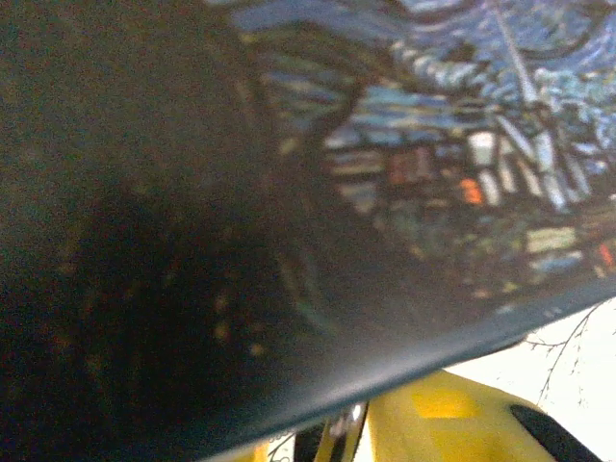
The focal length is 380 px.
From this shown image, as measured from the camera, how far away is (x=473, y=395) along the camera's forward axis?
0.067 m

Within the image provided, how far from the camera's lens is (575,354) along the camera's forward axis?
14.3 cm

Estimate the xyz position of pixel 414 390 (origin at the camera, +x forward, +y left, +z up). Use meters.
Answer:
(0.071, -0.020, -0.030)

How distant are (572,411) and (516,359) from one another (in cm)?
3.0

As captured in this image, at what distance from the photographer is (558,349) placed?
141 millimetres

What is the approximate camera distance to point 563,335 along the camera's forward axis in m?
0.144

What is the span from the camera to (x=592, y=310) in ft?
0.504

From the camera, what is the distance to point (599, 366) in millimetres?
147

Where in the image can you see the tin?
(462, 145)

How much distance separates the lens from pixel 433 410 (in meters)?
0.073

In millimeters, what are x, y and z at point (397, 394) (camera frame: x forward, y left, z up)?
(69, -16, -30)

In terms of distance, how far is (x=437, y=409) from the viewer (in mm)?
73
